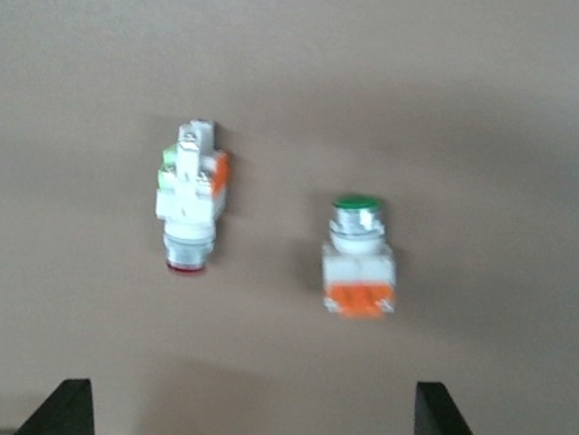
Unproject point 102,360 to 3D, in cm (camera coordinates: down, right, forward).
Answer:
(9.4, -12.3, 36.0)

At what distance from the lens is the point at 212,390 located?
36.0cm

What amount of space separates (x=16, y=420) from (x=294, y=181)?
0.259 meters

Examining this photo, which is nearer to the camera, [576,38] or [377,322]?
[576,38]

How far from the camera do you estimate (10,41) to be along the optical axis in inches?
12.02

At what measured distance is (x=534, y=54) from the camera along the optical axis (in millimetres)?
285

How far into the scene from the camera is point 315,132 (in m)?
0.307

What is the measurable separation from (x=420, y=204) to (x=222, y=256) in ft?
0.397

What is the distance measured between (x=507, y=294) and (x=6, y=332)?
319 millimetres

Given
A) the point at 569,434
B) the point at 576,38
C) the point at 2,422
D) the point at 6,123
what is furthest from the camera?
the point at 2,422

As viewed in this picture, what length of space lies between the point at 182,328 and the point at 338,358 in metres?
0.100

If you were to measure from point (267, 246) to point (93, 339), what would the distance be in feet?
0.436

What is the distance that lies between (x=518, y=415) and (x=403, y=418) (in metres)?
0.072

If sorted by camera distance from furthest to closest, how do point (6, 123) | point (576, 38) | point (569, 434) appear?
point (569, 434) → point (6, 123) → point (576, 38)

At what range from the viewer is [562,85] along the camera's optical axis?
0.946 ft

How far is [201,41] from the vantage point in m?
0.298

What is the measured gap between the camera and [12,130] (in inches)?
12.61

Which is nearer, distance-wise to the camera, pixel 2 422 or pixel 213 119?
pixel 213 119

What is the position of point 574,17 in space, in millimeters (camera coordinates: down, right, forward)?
(-103, 147, 278)

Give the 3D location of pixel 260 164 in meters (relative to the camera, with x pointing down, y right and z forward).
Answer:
(-0.030, -0.017, 0.315)

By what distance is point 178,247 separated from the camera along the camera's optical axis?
301 mm

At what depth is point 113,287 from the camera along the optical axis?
0.345 m

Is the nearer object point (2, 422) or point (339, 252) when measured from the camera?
point (339, 252)
